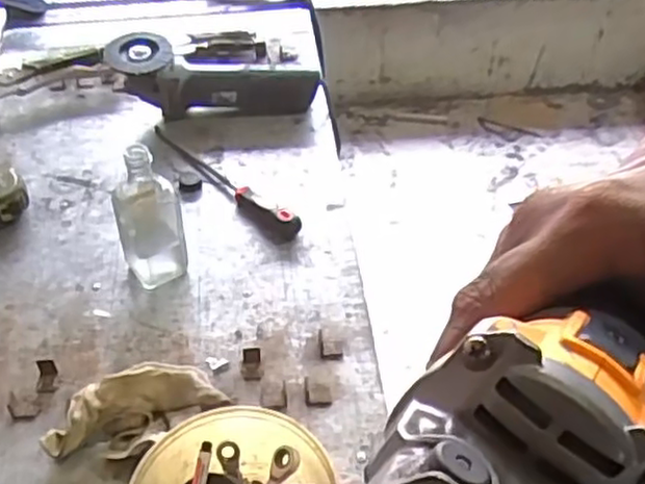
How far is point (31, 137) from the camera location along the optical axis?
1.014m

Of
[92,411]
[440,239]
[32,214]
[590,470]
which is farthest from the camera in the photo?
[440,239]

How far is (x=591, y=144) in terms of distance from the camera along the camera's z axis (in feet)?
7.622

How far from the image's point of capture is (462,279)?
2071 millimetres

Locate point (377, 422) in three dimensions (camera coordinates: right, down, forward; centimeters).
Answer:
(5.2, 17.9, 71.6)

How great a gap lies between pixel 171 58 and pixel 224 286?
0.365 m

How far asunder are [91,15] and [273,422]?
0.993 metres

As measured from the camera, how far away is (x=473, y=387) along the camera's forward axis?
0.200m

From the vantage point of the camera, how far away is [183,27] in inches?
48.66

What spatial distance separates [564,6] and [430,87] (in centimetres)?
43.9

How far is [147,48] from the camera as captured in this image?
100.1 cm

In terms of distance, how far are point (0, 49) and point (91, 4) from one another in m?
0.209

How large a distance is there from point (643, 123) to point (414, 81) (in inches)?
28.00

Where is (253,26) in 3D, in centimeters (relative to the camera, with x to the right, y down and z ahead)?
(-11.8, -35.5, 121.3)

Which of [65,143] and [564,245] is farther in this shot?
[65,143]

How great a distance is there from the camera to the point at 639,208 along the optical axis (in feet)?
0.840

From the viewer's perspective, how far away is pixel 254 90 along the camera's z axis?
1.037 metres

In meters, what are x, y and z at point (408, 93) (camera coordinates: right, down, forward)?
(0.269, -0.480, 2.429)

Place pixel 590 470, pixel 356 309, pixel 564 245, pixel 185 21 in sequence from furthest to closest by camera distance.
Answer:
pixel 185 21 > pixel 356 309 > pixel 564 245 > pixel 590 470

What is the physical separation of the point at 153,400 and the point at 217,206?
1.033 feet

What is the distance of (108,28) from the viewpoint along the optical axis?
128.1 cm

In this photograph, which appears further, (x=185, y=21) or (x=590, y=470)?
(x=185, y=21)

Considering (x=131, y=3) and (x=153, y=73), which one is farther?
(x=131, y=3)
